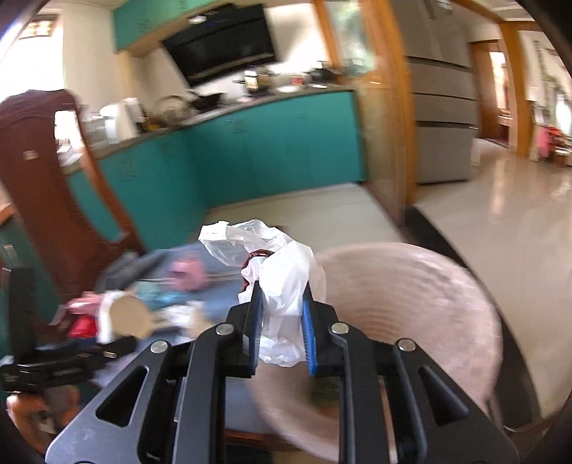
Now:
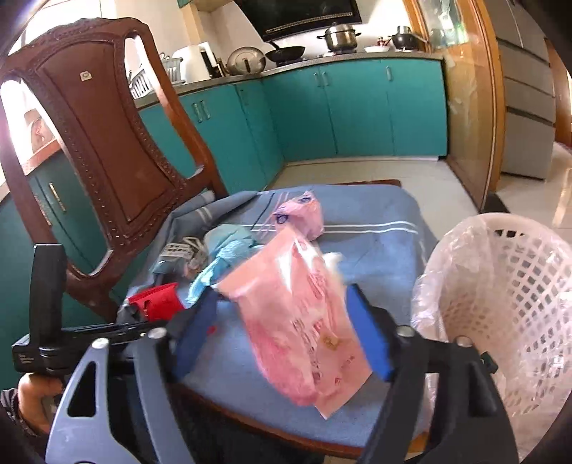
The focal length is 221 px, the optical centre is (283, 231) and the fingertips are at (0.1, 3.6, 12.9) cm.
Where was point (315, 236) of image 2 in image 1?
[205, 285]
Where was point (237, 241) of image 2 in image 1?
[147, 294]
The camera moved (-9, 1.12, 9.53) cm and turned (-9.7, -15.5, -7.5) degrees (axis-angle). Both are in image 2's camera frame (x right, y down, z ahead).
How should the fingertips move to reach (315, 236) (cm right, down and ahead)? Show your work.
Match in image 1: (205, 285)
Lens distortion: too large to triangulate
Depth by eye: about 28.8 cm
Right of the camera = (x - centre x) * depth / focal length = (315 - 283) * 28.8 / 221 = 4.2 cm
Down from the camera = (y - centre y) * depth / focal length = (236 - 231) * 28.8 / 221 = 0.7 cm
From the fingertips = (right, down, depth) - fingertips = (4.2, 0.7, 28.8) - (0.1, 3.6, 12.9) = (4.1, -2.9, 15.9) cm
Between the fingers? no
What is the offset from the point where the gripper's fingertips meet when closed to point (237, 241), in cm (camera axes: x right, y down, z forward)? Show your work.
Match in image 1: (147, 294)
Lens distortion: too large to triangulate
Depth by eye: about 28.2 cm
Right of the camera = (x - centre x) * depth / focal length = (237 - 283) * 28.2 / 221 = -5.9 cm
Down from the camera = (y - centre y) * depth / focal length = (241 - 231) * 28.2 / 221 = 1.3 cm
From the fingertips = (right, down, depth) - fingertips = (-5.9, 1.3, 28.2) - (0.1, 3.6, 12.9) = (-6.0, -2.3, 15.3) cm
Between the fingers? no
